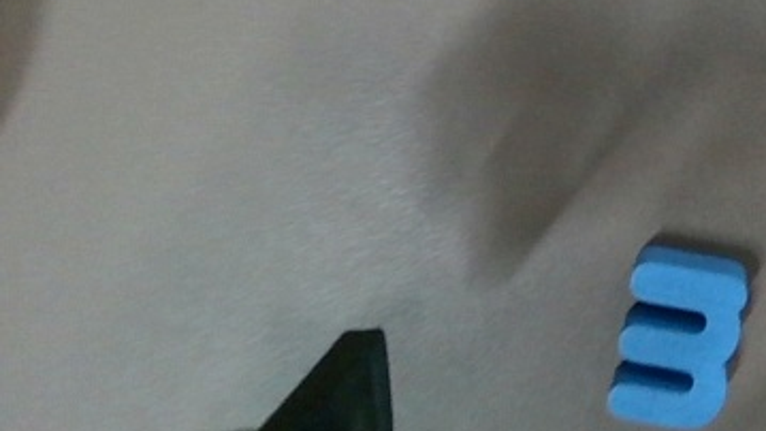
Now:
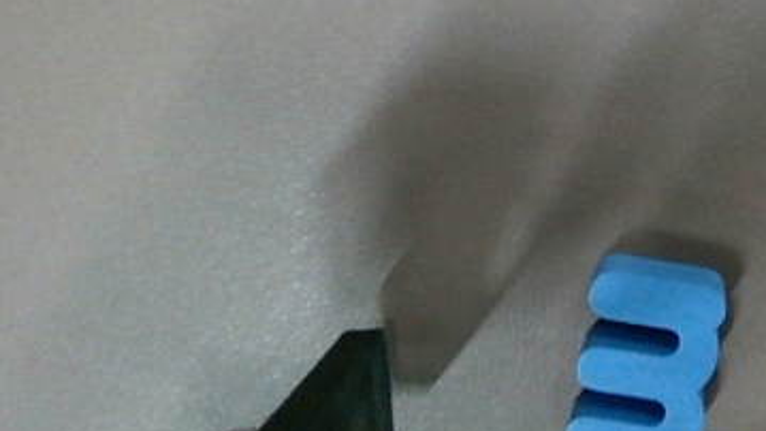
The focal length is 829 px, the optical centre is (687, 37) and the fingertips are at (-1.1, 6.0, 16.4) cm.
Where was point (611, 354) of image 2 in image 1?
[647, 332]
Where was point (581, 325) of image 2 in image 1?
[622, 305]
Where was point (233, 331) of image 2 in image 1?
[306, 288]
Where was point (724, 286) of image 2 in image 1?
[746, 276]
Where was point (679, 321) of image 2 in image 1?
[707, 304]
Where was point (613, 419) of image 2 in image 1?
[648, 387]
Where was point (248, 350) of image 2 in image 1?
[319, 306]
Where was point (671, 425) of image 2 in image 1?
[698, 393]
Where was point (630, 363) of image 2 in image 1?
[664, 340]
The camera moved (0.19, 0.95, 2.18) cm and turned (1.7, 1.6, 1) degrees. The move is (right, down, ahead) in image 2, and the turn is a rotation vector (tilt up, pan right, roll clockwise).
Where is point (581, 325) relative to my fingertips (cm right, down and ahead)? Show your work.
Same point in image 1: (622, 305)
Lens distortion: small
With the camera's turn undone = (622, 305) rotated by (-1.7, -1.6, -1) degrees = (603, 334)
Shift in x = 603 - 581 = 22 px
Pixels from centre = 603 - 687 = -84 px
Depth = (focal length * move right - pixels from centre * move ahead) / shift = (829 * 0.19 - (-84) * 2.18) / 22 = (157.51 - (-183.12)) / 22 = 340.63 / 22 = 15.5 cm
Right of the camera = (x - centre x) * depth / focal length = (581 - 687) * 15.5 / 829 = -2.0 cm
Down from the camera = (y - centre y) * depth / focal length = (325 - 37) * 15.5 / 829 = 5.4 cm
Offset = (right, down, depth) - fingertips = (-2.0, 5.4, 15.5) - (-1.1, 6.0, 16.4) = (-0.9, -0.6, -0.9) cm
Is that point where the fingertips would close? yes
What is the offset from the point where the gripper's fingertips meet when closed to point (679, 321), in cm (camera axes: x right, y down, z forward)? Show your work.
Same point in image 1: (707, 304)
Lens distortion: small
With the camera's turn undone = (707, 304) rotated by (-1.7, -1.6, -1) degrees = (689, 331)
Shift in x = 689 - 679 = 10 px
Pixels from centre = 689 - 687 = 2 px
Depth = (focal length * move right - pixels from centre * move ahead) / shift = (829 * 0.19 - 2 * 2.18) / 10 = (157.51 - 4.36) / 10 = 153.15 / 10 = 15.3 cm
Right of the camera = (x - centre x) * depth / focal length = (679 - 687) * 15.3 / 829 = -0.1 cm
Down from the camera = (y - centre y) * depth / focal length = (321 - 37) * 15.3 / 829 = 5.2 cm
Offset = (right, down, depth) - fingertips = (-0.1, 5.2, 15.3) - (-1.1, 6.0, 16.4) = (1.0, -0.8, -1.1) cm
Is that point where the fingertips would close? yes
